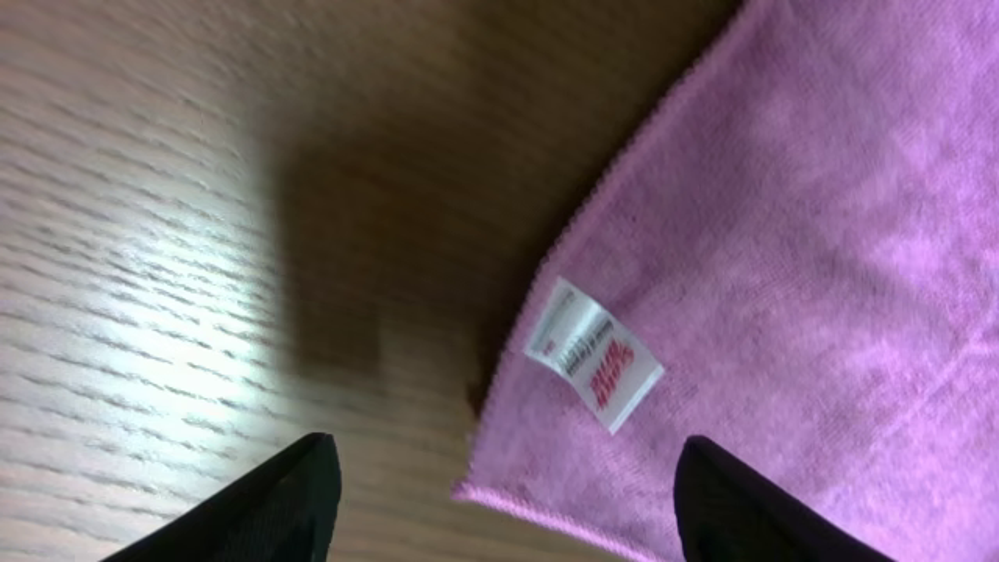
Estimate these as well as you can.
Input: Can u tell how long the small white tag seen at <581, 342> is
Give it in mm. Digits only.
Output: 31
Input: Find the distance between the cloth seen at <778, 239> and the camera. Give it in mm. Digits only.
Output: 138
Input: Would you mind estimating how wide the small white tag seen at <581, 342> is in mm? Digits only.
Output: 20
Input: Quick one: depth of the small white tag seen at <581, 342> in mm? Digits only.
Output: 129
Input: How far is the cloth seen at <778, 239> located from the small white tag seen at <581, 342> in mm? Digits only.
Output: 62
